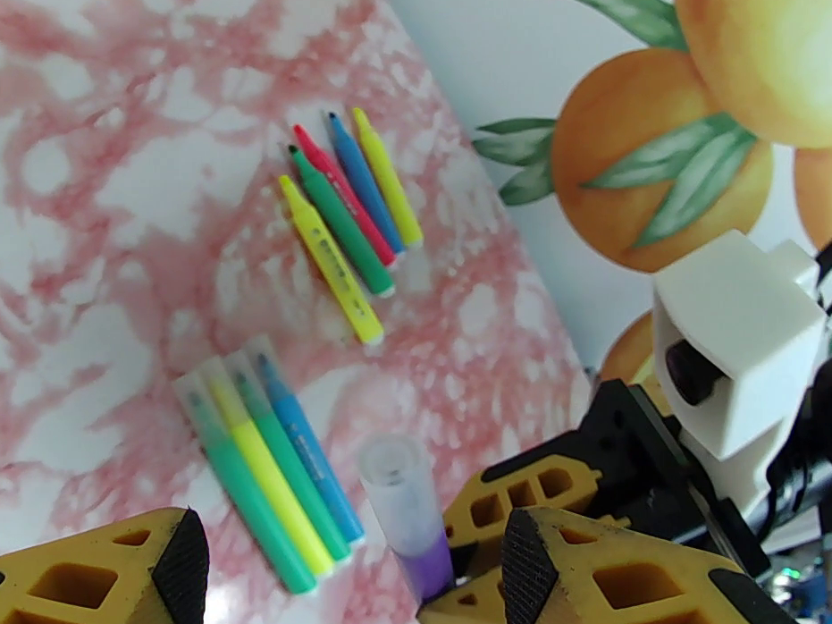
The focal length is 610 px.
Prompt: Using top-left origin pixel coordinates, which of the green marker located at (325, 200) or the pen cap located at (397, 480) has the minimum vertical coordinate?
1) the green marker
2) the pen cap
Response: 1) the green marker

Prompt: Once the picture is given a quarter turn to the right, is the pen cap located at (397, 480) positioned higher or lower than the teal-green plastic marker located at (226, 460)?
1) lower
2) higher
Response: 1) lower

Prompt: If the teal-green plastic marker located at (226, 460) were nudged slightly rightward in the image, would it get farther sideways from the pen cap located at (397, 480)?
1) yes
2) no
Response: 2) no

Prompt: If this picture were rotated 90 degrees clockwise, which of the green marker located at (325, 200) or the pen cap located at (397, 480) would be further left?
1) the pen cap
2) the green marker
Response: 1) the pen cap

